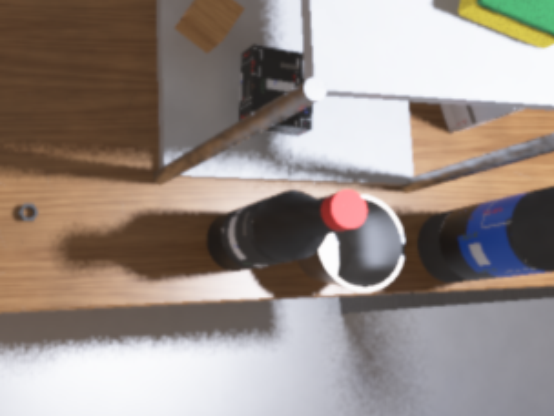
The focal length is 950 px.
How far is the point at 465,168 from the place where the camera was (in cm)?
94.4

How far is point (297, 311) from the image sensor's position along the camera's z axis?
1822mm

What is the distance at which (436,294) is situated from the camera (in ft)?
5.173

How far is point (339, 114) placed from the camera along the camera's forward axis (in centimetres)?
101.2

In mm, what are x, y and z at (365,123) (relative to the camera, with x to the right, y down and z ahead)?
(91, -89, 1023)

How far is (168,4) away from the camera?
0.949 meters

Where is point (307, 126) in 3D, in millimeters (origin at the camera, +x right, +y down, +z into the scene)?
(29, -81, 957)

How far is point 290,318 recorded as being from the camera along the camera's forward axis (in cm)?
181.3

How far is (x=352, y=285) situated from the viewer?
93.7 centimetres

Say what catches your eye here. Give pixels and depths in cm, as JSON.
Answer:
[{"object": "bottle", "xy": [281, 228], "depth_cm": 80.7}, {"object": "box", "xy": [270, 81], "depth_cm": 94.7}]

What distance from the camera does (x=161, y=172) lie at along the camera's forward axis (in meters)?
0.906
